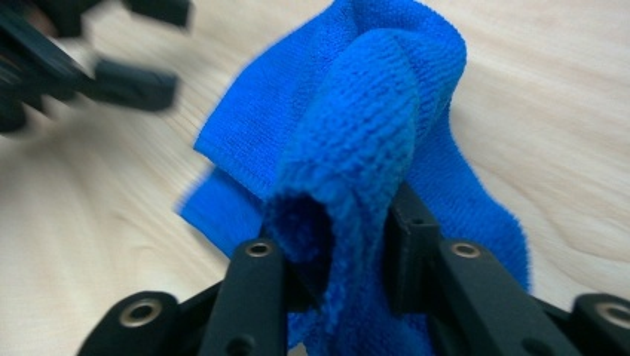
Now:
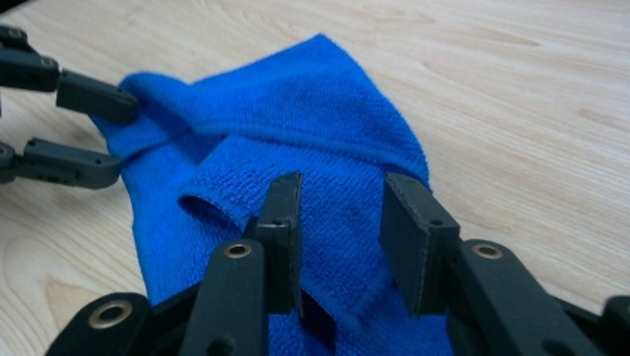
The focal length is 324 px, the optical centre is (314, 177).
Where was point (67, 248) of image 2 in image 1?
[190, 268]
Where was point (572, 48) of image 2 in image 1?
out of view
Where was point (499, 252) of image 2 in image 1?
on the gripper
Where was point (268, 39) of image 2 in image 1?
hidden
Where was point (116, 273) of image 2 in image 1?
hidden
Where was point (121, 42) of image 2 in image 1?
[228, 24]
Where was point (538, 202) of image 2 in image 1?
out of view
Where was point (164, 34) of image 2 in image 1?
[274, 14]
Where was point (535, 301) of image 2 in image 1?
on the gripper
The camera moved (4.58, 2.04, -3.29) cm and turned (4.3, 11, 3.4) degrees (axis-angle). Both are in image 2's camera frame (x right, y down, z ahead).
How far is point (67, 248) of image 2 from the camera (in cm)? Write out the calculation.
Same point in image 1: (190, 268)
Lens distortion: small
With the camera's turn undone = (190, 268) rotated by (-4.3, -11, -3.4) degrees = (115, 316)
Disparity in y = 316 − 248 = 68 px
Pixels from centre = 316 − 177 = 139 px
Depth = (focal length × move down − pixels from centre × move ahead) ÷ disparity = (324 × 2.04 − 139 × (-3.29)) ÷ 68 = (660.96 − (-457.31)) ÷ 68 = 1118.27 ÷ 68 = 16.4 cm
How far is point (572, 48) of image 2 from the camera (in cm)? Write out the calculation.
Same point in image 1: out of view, so can't triangulate
Depth by eye ≈ 20.5 cm
